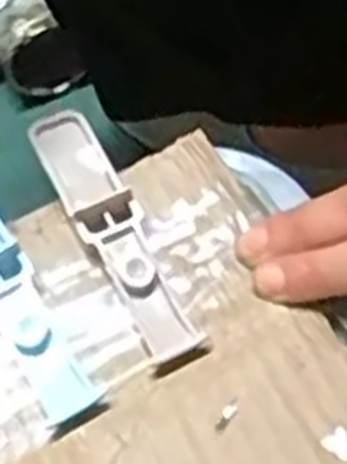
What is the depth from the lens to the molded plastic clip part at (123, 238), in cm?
34.0
